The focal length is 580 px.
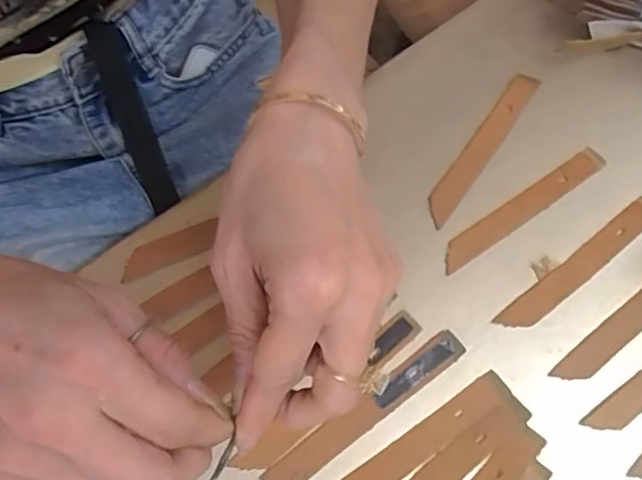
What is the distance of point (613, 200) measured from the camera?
36.3cm

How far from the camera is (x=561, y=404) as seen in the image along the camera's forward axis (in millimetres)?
320

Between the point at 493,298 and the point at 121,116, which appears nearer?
the point at 493,298

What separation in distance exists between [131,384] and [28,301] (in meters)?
0.046

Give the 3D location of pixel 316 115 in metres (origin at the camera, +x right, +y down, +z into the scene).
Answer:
(-0.002, -0.050, 0.234)

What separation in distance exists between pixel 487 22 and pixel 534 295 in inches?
7.96

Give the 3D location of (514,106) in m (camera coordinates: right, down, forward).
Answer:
(0.127, -0.088, 0.387)

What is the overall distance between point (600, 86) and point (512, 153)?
85 mm

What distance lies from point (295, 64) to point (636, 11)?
0.254m

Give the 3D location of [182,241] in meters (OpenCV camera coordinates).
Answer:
(-0.084, 0.001, 0.349)

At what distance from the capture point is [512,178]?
370mm

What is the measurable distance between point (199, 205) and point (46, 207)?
180mm

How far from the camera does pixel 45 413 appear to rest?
7.01 inches

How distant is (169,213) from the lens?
0.360 m

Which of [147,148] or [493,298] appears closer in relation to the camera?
[493,298]

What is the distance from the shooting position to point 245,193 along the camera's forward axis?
0.221m

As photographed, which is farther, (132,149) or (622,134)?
(132,149)

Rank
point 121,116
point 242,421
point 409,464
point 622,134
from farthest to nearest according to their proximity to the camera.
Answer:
point 121,116 > point 622,134 > point 409,464 > point 242,421

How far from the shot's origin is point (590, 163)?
0.374m

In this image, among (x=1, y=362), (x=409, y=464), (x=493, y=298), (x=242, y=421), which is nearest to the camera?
(x=1, y=362)

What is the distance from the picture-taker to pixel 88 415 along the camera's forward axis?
18.3 cm

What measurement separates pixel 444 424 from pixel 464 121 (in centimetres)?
19.3

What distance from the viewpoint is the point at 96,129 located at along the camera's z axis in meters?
0.447
